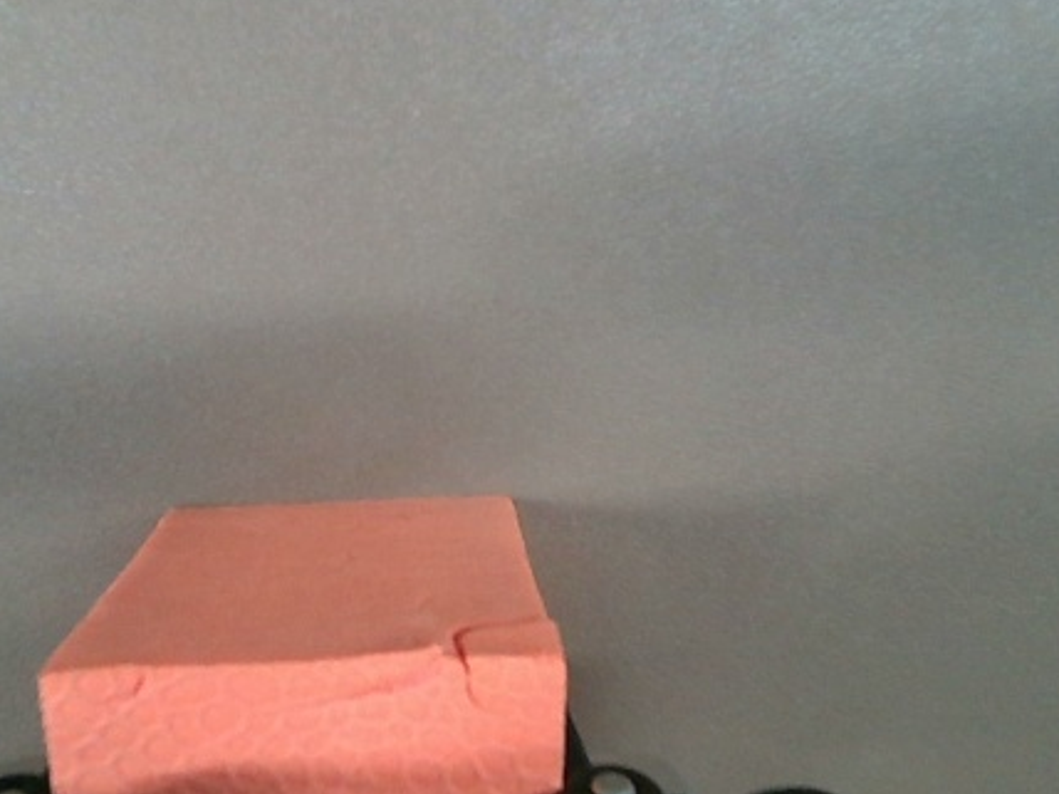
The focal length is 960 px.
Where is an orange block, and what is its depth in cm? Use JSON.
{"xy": [303, 716], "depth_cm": 10.4}
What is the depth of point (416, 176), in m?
0.156
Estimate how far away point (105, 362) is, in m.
0.163
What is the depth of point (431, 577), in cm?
12.7
